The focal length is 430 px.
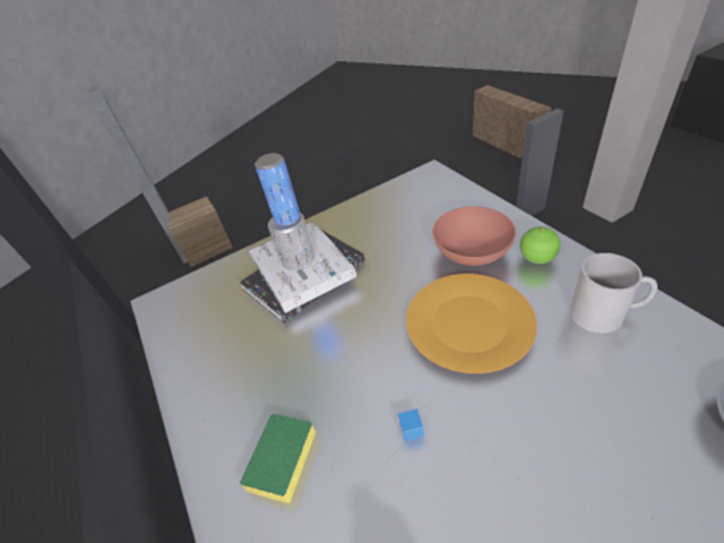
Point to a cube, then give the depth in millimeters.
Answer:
[411,424], 649 millimeters

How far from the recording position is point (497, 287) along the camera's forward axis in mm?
847

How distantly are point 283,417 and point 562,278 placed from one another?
1.965ft

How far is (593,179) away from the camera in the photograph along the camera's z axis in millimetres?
2088

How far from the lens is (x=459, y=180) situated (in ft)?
3.797

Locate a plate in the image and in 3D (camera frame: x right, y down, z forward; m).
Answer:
(471, 324), at (0.206, 0.099, 0.803)

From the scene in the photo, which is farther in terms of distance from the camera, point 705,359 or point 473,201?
point 473,201

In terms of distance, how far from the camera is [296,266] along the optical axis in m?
0.900

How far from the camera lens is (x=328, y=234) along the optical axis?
1.032 m

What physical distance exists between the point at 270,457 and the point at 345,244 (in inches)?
19.75

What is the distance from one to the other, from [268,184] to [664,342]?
741mm

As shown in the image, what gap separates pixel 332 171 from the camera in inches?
111.94

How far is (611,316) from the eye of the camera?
0.723 m

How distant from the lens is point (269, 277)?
90.9 centimetres

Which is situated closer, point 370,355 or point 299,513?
point 299,513

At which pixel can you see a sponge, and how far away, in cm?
[278, 458], 63.9 cm

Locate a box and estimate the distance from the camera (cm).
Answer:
(308,278), 89.0 cm

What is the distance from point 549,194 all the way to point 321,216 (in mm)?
1691

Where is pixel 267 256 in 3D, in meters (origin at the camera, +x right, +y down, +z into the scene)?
(-0.213, -0.034, 0.962)

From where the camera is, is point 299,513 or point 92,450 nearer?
point 92,450

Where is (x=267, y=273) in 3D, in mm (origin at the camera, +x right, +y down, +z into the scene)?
(-204, 4, 921)
